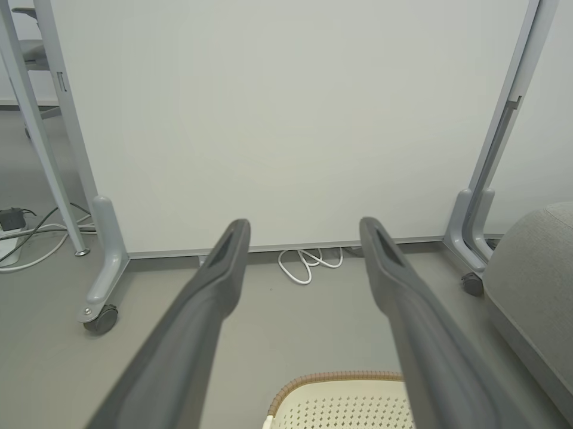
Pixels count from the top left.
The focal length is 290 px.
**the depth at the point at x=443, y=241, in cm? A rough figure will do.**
roughly 89 cm

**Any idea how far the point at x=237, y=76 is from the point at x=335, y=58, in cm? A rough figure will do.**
roughly 21 cm

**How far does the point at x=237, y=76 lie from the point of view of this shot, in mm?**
roughly 606 mm

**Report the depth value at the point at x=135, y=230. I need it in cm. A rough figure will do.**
roughly 77 cm

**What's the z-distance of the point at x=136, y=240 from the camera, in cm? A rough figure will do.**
roughly 79 cm

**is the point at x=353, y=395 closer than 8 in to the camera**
no

